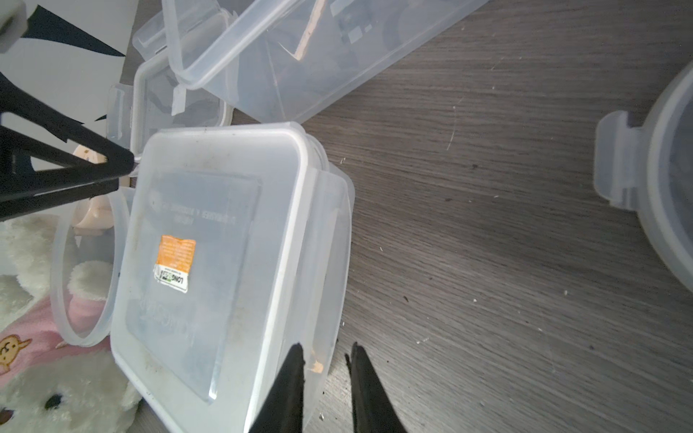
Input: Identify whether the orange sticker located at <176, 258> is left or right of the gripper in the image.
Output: It's left for the orange sticker located at <176, 258>.
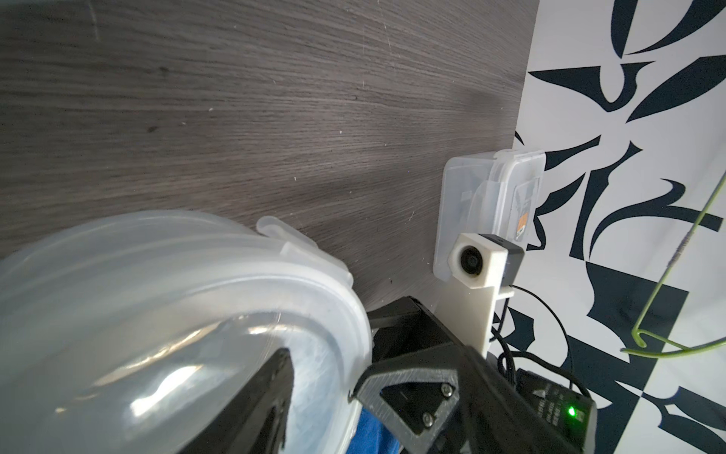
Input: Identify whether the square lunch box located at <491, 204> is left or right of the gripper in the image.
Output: It's right for the square lunch box located at <491, 204>.
